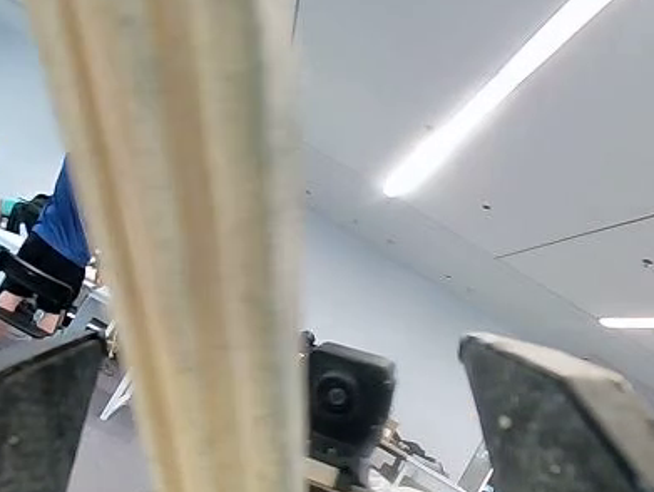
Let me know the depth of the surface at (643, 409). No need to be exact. 7 cm.
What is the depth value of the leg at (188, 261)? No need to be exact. 9 cm.
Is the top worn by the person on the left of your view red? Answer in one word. No
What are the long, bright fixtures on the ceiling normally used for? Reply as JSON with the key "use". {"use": "lighting the room"}
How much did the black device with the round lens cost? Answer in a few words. Can't tell from the photo.
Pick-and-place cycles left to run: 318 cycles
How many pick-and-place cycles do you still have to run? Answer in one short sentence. I have 318 cycles left to run.
